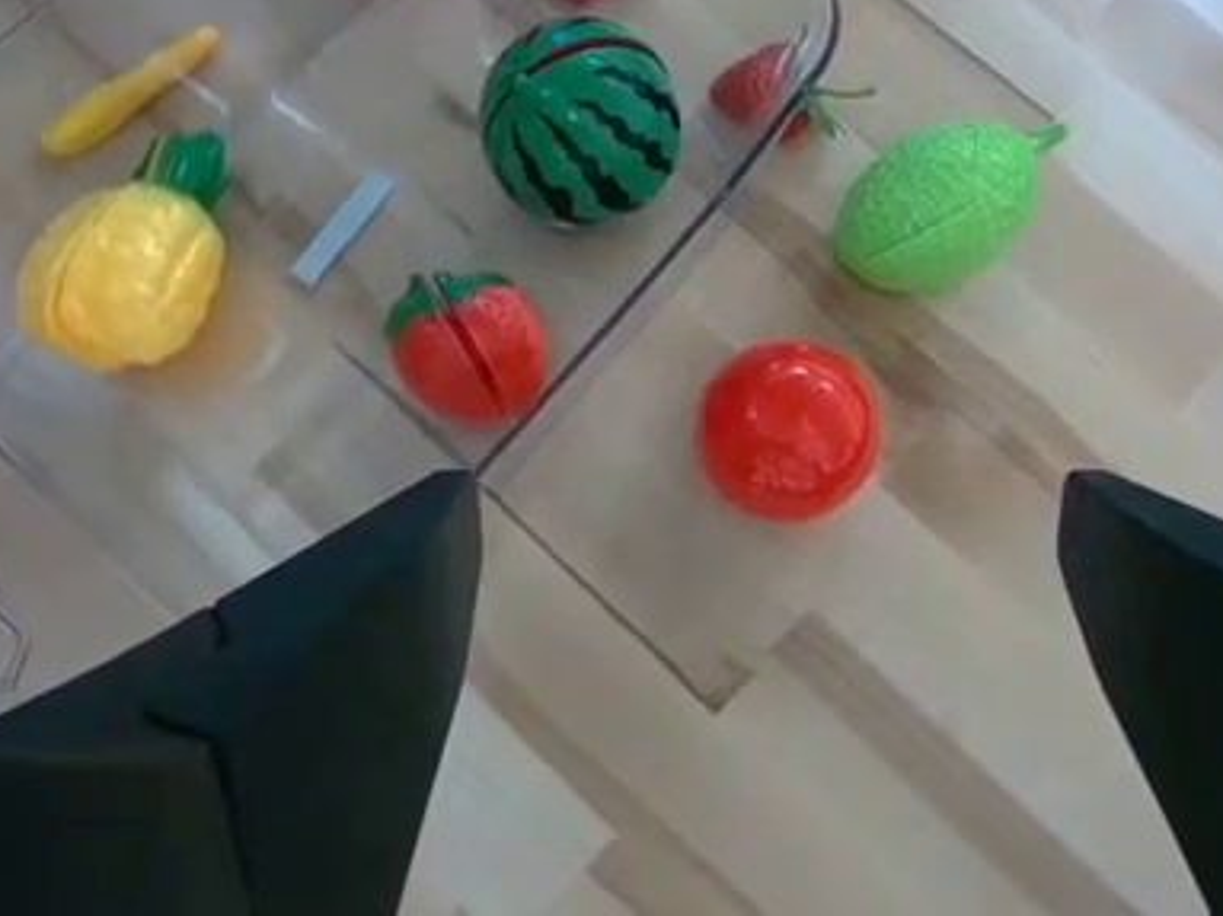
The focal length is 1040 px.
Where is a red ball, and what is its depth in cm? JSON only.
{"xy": [787, 438], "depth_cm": 29.6}
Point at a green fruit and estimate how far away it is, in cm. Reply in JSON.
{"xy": [937, 212], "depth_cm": 31.4}
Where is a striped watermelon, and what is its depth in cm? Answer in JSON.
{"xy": [573, 106], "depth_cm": 29.9}
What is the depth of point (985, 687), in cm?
32.1
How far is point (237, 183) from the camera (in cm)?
34.3
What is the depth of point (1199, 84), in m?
0.38
